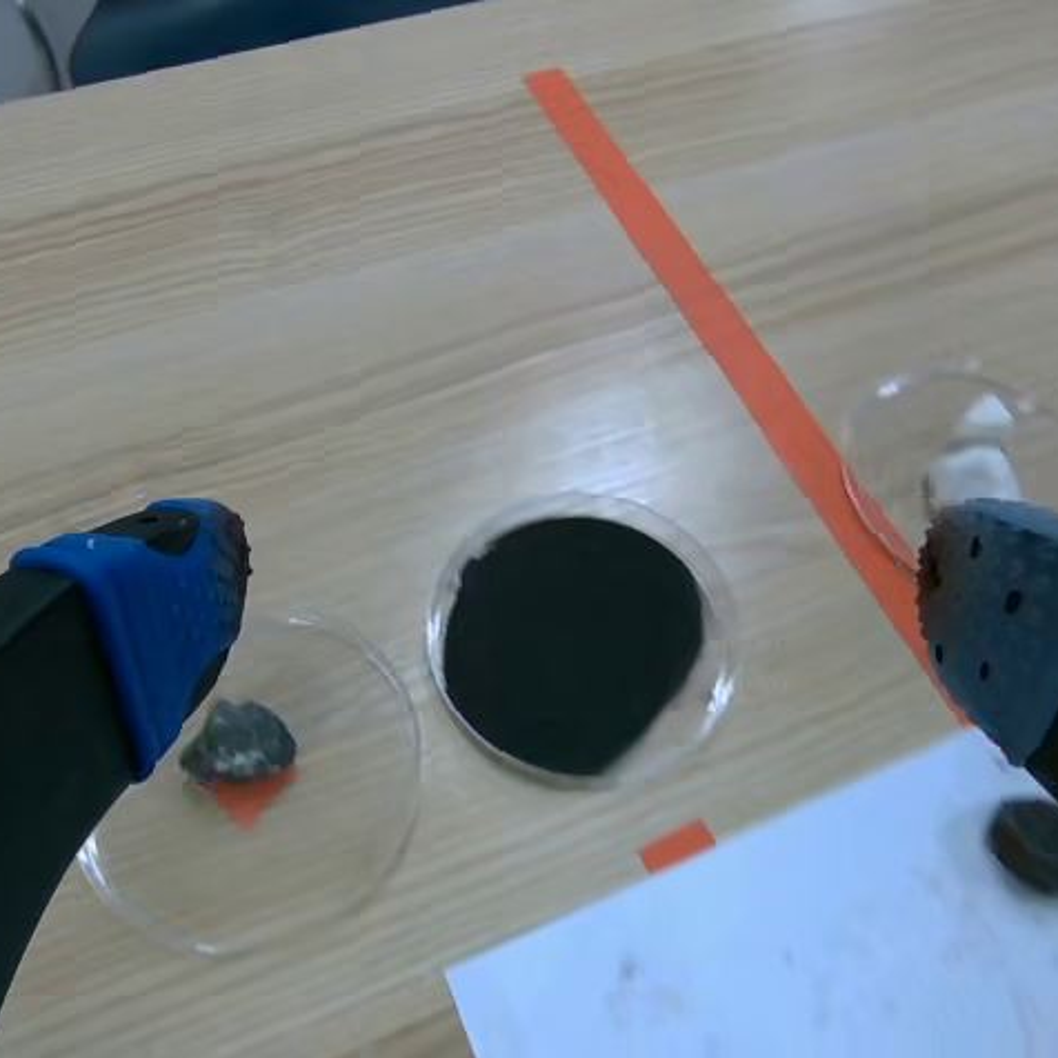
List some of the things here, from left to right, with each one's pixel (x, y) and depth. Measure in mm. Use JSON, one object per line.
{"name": "clear petri dish", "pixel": [203, 872], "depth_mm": 229}
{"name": "dark gray rock", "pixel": [236, 743], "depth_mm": 227}
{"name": "black powder", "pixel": [565, 641], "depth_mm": 261}
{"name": "orange tape strip", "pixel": [694, 839], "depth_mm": 235}
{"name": "clear petri dish", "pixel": [701, 705], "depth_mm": 253}
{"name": "orange tape strip", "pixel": [801, 443], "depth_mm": 301}
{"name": "white stone", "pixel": [965, 472], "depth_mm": 277}

